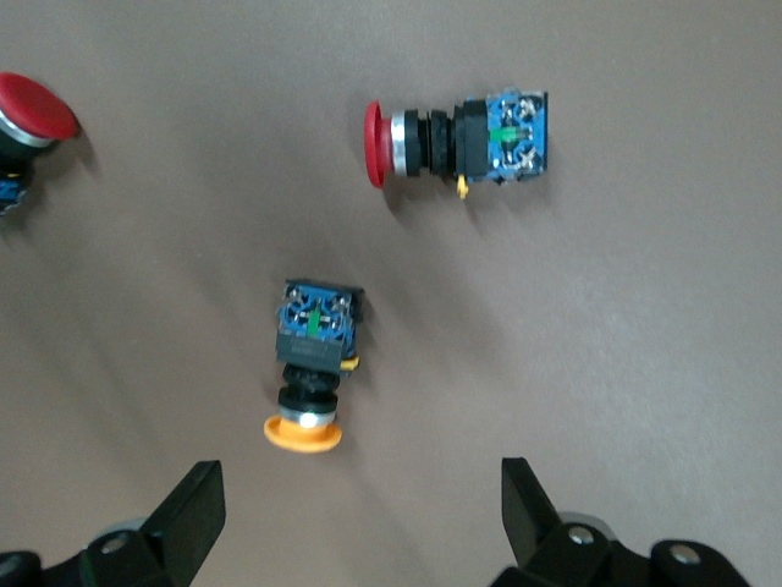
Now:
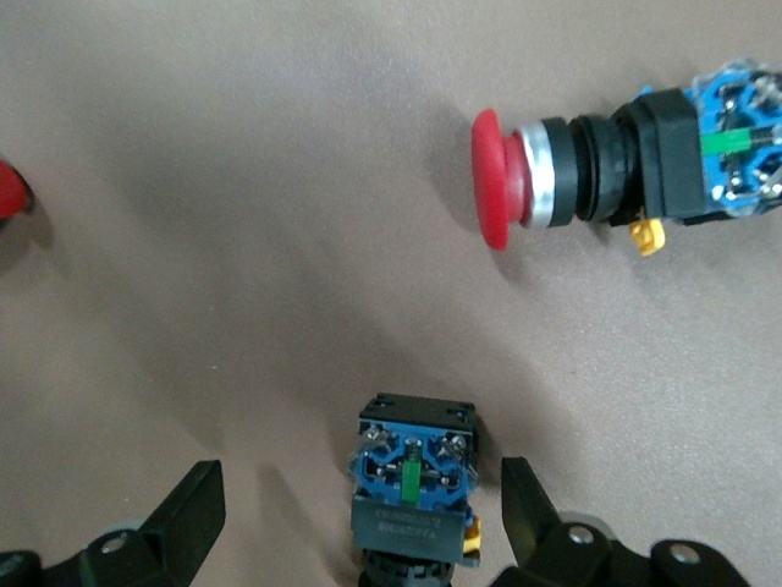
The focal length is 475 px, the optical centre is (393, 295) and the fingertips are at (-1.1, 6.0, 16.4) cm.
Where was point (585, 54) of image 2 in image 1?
[450, 68]
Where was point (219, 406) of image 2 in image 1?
[201, 281]
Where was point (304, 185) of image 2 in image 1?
[267, 137]
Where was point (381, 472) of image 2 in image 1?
[296, 317]
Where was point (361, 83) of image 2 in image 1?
[308, 72]
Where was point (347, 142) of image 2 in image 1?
[297, 111]
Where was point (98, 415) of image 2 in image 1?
[119, 281]
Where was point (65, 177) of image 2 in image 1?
[104, 115]
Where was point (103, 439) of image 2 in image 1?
[122, 298]
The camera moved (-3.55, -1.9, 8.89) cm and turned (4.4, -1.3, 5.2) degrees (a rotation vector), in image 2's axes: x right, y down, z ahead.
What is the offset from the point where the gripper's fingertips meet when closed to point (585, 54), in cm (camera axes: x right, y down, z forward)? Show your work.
Match in image 1: (450, 68)
Lens distortion: small
With the camera's turn undone = (450, 68) rotated by (-4.4, 1.3, -5.2) degrees = (440, 106)
Parallax in x = 440 − 585 = -145 px
Pixels from centre = 440 − 393 = 47 px
Depth = (focal length × move right − pixels from centre × move ahead) / parallax = (475 × (-3.55) − 47 × 8.89) / (-145) = (-1686.25 − 417.83) / (-145) = -2104.08 / (-145) = 14.5 cm
Right of the camera = (x − centre x) × depth / focal length = (585 − 393) × 14.5 / 475 = 5.9 cm
Down from the camera = (y − centre y) × depth / focal length = (54 − 295) × 14.5 / 475 = -7.4 cm
Offset = (right, down, depth) − fingertips = (5.9, -7.4, 14.5) − (-1.1, 6.0, 16.4) = (7.0, -13.4, -1.9) cm
Would the fingertips close on that exact spot? no
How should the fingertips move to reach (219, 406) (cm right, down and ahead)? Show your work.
Match in image 1: (201, 281)
Lens distortion: small
With the camera's turn undone = (201, 281) rotated by (-4.4, 1.3, -5.2) degrees = (214, 334)
Parallax in y = 334 − 406 = -72 px
Pixels from centre = 334 − 295 = 39 px
Depth = (focal length × move down − pixels from centre × move ahead) / parallax = (475 × (-1.9) − 39 × 8.89) / (-72) = (-902.5 − 346.71) / (-72) = -1249.21 / (-72) = 17.4 cm
Right of the camera = (x − centre x) × depth / focal length = (219 − 393) × 17.4 / 475 = -6.4 cm
Down from the camera = (y − centre y) × depth / focal length = (406 − 295) × 17.4 / 475 = 4.1 cm
Offset = (right, down, depth) − fingertips = (-6.4, 4.1, 17.4) − (-1.1, 6.0, 16.4) = (-5.3, -1.9, 1.0) cm
Would the fingertips close on that exact spot? no
